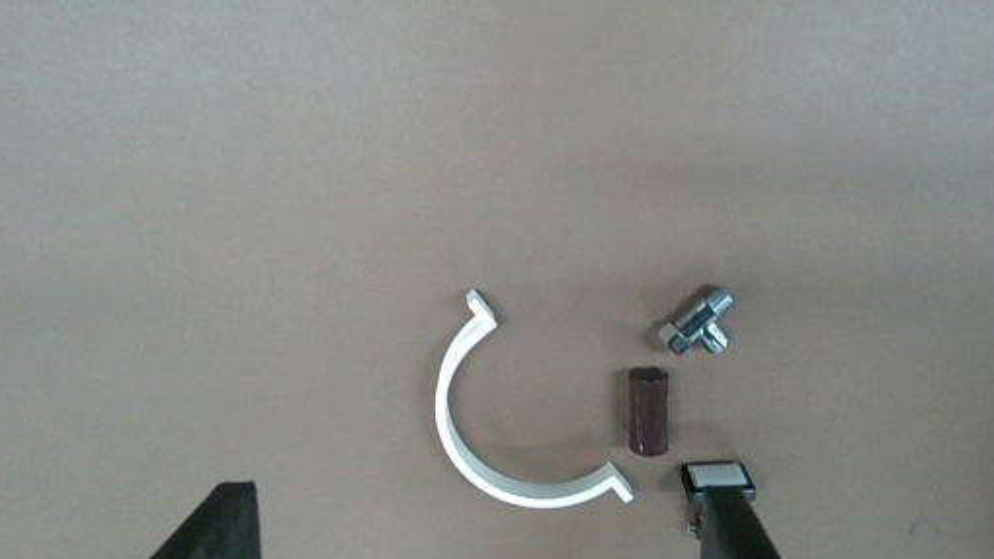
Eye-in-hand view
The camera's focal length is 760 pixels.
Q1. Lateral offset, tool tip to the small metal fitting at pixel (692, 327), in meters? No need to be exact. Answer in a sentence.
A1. The lateral offset of the small metal fitting at pixel (692, 327) from the gripper fingertips is 0.13 m to the right.

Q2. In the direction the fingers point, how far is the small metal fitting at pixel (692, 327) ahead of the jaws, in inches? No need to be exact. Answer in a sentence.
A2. Moving straight along its axis, the tool tip reaches the level of the small metal fitting at pixel (692, 327) after 15 in.

